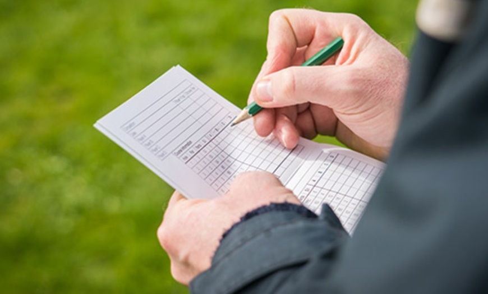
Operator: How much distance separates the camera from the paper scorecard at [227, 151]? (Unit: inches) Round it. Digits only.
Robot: 20
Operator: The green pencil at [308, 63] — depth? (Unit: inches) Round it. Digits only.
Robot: 21
